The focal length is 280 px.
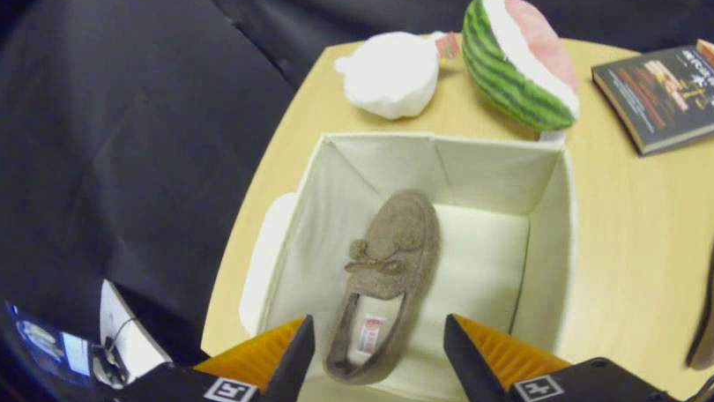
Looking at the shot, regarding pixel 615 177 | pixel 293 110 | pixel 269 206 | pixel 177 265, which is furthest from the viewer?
pixel 177 265

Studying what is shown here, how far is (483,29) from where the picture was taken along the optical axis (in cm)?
27.6

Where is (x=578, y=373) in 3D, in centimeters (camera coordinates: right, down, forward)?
(7.1, 6.8, 5.3)

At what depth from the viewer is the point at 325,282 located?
0.805 feet

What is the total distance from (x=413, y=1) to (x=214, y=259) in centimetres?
108.0

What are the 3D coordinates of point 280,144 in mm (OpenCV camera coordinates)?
(-145, -121, 512)

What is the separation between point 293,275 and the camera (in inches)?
8.19

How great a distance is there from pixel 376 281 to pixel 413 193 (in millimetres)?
109

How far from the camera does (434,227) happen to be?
25.4 cm

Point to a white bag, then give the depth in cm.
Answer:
[390,75], 34.5 cm

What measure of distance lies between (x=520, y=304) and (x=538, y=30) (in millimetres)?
383

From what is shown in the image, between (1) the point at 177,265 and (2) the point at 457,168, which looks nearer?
(2) the point at 457,168

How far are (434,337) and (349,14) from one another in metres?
0.787

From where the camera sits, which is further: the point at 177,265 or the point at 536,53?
the point at 177,265

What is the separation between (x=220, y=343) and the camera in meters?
0.372

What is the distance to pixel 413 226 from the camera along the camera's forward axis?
10.20 inches

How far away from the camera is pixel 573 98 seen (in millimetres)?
236

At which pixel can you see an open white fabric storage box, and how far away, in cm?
[550,227], 17.6 cm

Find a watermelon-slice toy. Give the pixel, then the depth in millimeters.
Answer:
[519, 62], 249 millimeters

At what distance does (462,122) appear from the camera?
0.377 metres
